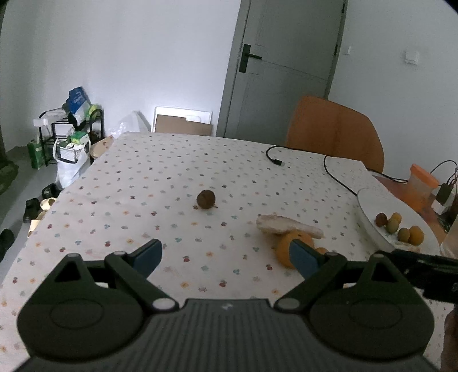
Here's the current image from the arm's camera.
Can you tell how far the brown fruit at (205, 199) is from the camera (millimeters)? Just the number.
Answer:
273
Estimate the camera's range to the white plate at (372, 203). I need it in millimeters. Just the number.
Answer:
338
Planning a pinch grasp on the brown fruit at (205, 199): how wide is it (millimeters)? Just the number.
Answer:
24
